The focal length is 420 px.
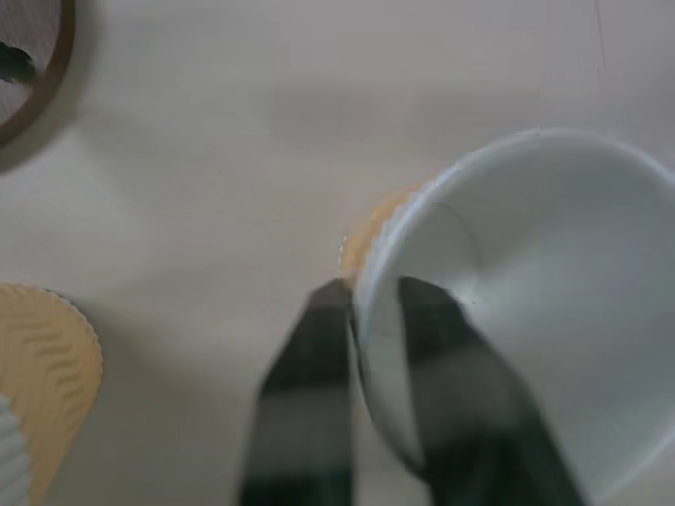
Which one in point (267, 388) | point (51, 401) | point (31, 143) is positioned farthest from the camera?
point (31, 143)

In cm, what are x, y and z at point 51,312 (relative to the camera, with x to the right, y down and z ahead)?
(-8.4, 1.8, 12.3)

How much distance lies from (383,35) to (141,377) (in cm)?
15.6

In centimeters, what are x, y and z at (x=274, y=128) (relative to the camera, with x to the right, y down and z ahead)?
(-2.1, -4.6, 15.3)

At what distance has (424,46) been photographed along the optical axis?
16.4 centimetres

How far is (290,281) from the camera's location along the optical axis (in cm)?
15.9

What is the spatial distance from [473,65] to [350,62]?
5.2cm

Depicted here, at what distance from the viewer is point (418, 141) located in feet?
0.55

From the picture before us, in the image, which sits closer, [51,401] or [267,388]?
[267,388]

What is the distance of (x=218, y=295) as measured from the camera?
0.15 m

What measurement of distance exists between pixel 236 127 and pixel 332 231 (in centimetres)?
5.2

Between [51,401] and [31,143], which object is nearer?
[51,401]

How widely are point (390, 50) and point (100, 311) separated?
0.14m

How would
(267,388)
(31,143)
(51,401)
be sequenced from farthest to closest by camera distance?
1. (31,143)
2. (51,401)
3. (267,388)

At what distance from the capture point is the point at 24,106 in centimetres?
12.9

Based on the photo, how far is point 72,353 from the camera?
122 millimetres

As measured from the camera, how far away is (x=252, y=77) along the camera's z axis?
14.9 cm

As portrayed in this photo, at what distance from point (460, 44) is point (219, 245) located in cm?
12.4

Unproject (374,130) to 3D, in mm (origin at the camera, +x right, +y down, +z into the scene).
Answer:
(16, -48, 162)

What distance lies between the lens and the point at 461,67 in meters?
0.17

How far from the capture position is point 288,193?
0.16 metres

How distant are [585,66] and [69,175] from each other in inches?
8.39
